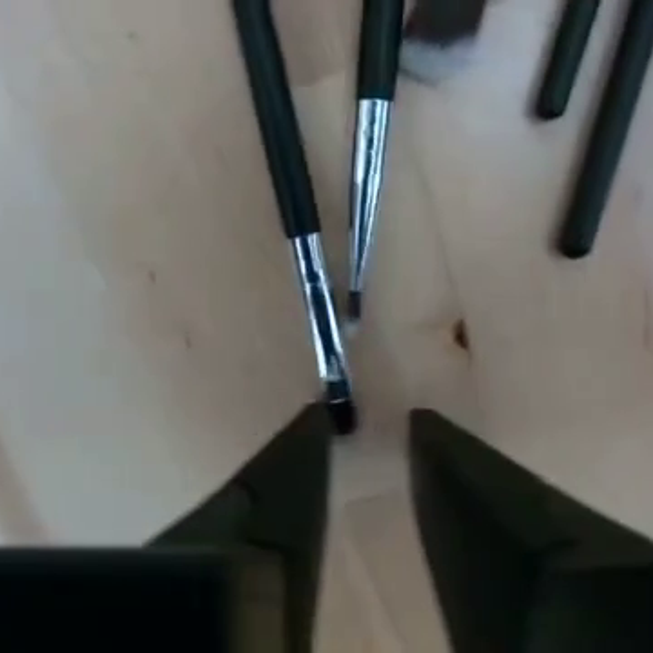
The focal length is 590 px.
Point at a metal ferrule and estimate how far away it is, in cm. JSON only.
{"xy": [374, 109], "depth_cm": 8.4}
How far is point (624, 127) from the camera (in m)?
0.083
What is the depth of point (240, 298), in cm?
9.3
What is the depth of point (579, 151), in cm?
8.5
